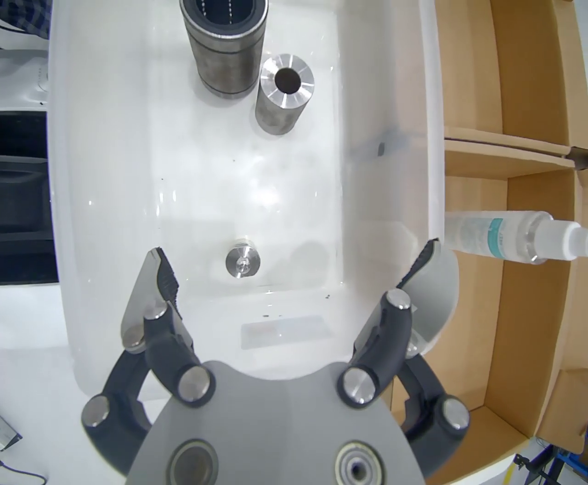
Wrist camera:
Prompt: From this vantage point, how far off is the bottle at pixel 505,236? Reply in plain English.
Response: The bottle at pixel 505,236 sits 15.1cm from the camera.

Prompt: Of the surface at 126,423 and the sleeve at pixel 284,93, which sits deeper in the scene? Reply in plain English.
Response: When the surface at 126,423 and the sleeve at pixel 284,93 are compared by camera distance, the farther is the sleeve at pixel 284,93.

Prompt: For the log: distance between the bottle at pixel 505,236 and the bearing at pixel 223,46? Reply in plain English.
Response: The distance separating the bottle at pixel 505,236 and the bearing at pixel 223,46 is roughly 23.2cm.

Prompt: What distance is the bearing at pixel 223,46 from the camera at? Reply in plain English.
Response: From the viewpoint of this photo, the bearing at pixel 223,46 is 12.5cm away.

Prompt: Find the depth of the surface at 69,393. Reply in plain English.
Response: Measured from the camera, the surface at 69,393 is 44.7cm away.

